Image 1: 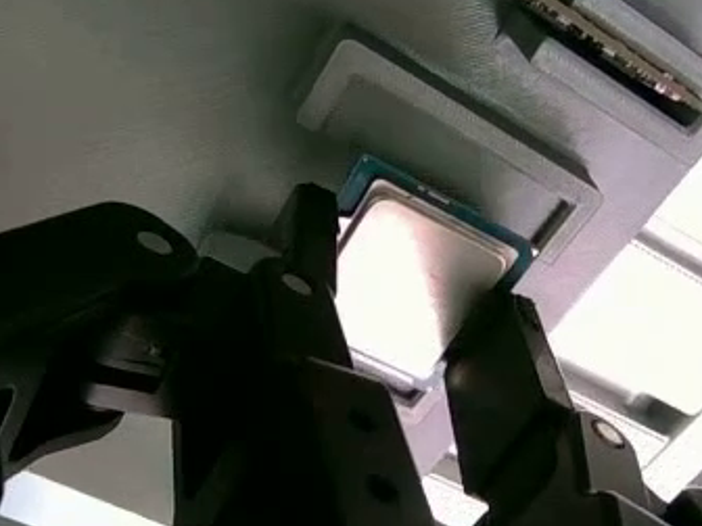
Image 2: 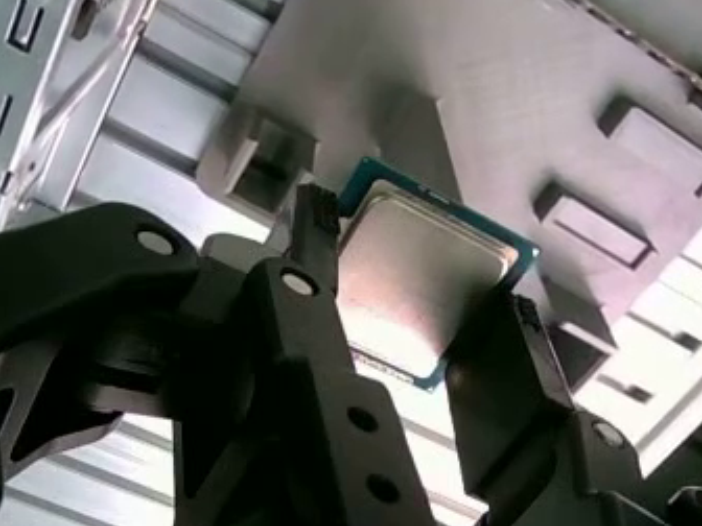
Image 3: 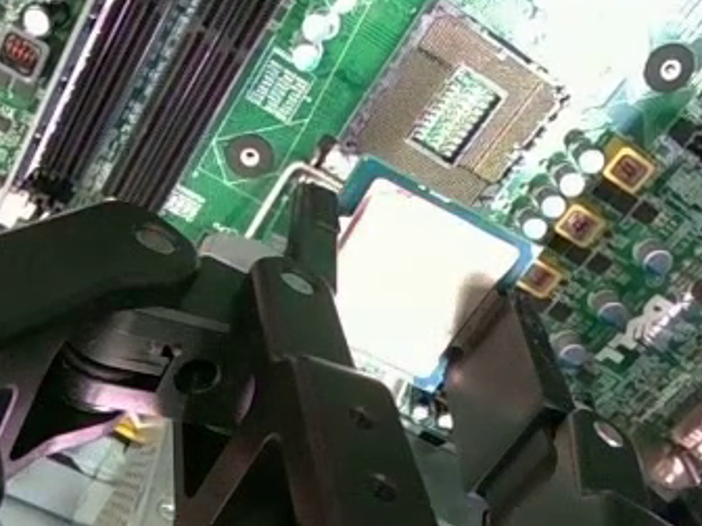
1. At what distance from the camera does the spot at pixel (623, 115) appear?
about 21.2 centimeters
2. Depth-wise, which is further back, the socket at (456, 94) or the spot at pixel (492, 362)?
the socket at (456, 94)
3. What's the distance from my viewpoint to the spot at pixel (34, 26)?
about 18.7 centimeters
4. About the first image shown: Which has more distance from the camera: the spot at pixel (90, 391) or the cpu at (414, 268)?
the cpu at (414, 268)
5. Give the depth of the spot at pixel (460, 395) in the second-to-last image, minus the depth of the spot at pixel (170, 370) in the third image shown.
4.6 centimeters
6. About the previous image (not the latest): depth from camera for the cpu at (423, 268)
about 14.9 centimeters
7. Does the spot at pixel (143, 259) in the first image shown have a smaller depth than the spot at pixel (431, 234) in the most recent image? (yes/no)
yes
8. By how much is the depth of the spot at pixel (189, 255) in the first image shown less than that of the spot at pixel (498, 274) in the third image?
3.7 centimeters
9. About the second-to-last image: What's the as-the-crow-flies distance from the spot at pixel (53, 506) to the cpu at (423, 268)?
about 41.4 centimeters
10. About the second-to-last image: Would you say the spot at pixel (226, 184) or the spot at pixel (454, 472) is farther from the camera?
the spot at pixel (454, 472)
